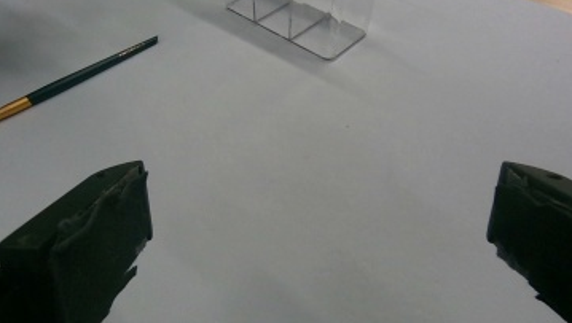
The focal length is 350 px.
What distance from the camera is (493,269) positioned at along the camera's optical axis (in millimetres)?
181

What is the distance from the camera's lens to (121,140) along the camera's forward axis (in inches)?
8.94

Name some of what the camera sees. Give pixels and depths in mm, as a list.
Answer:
- pen (67, 81): 253 mm

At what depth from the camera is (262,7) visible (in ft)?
0.955

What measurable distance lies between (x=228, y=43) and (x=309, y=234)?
18.5cm

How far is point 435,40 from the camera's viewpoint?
303mm

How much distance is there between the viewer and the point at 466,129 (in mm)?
240

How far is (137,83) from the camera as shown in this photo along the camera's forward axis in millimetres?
260

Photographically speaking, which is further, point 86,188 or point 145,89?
point 145,89

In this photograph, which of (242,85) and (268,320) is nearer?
(268,320)

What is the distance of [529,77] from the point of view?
10.84 inches

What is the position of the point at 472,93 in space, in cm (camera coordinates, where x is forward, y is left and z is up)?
(26.3, -14.2, 5.2)

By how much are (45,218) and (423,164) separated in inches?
8.11

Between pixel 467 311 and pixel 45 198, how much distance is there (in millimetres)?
236

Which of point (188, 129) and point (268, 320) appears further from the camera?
point (188, 129)

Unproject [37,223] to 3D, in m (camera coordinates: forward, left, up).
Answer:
(0.062, 0.045, -0.011)

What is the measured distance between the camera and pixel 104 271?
6.8cm

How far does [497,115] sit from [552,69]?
85 mm
